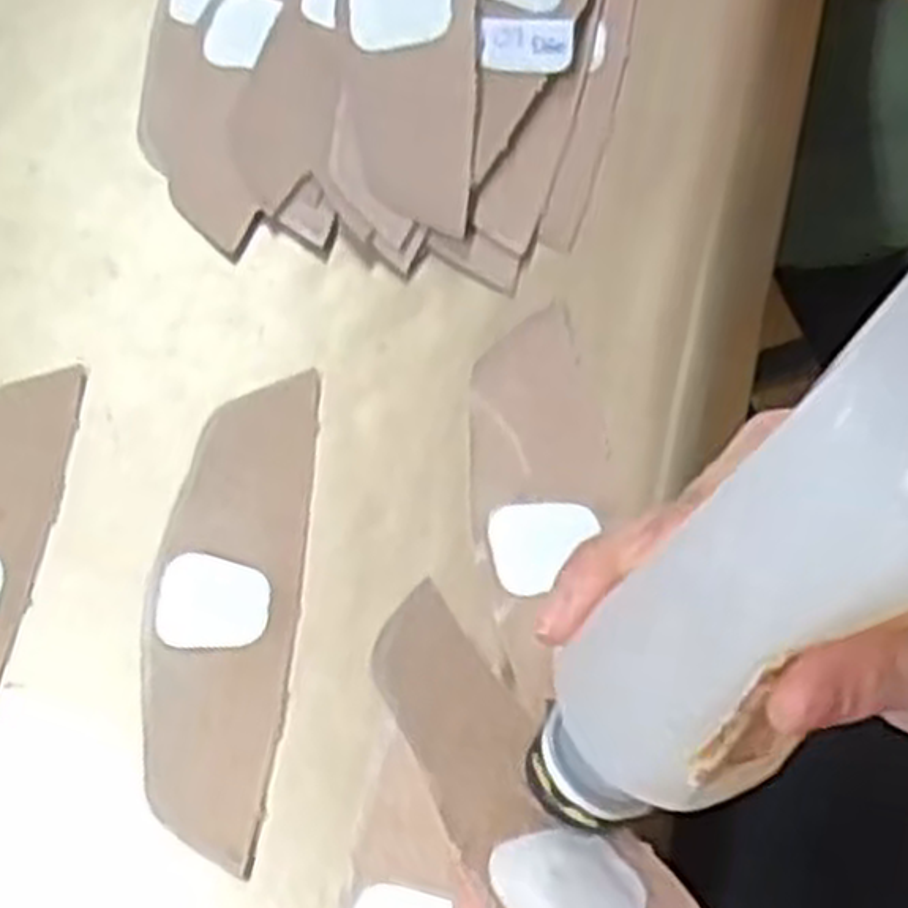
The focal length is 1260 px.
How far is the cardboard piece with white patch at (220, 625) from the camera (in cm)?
44.1
